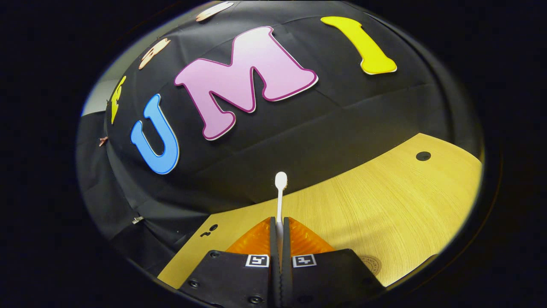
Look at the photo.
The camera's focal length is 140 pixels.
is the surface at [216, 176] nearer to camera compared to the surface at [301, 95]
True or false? false
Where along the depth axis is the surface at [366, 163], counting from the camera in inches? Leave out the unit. 16
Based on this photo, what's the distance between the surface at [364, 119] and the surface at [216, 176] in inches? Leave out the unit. 21
